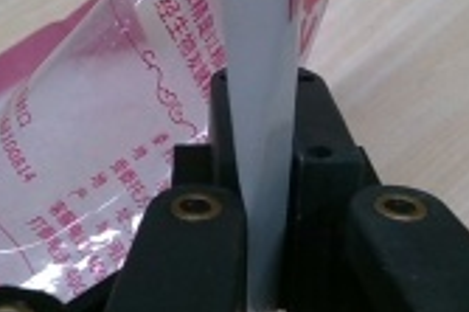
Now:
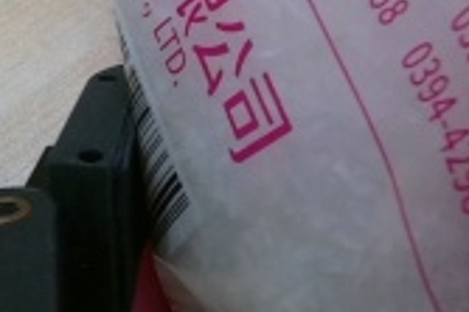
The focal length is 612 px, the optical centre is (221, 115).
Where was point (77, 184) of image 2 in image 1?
on the gripper
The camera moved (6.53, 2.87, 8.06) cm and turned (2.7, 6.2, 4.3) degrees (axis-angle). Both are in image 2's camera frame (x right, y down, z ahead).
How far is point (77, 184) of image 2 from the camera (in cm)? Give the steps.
Match in image 1: it moves with the camera, so can't triangulate
Estimated depth ≈ 7.4 cm
